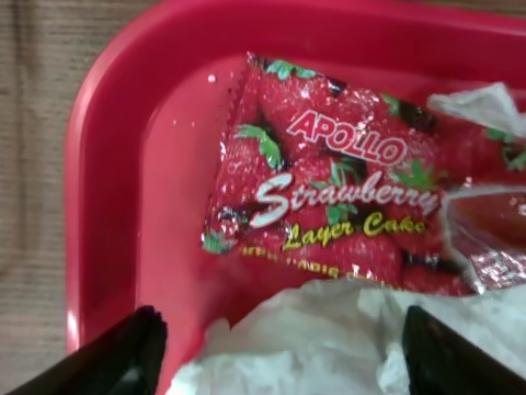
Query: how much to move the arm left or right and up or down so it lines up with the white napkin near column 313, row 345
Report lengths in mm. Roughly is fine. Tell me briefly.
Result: 9 mm right and 9 mm down, then it's aligned.
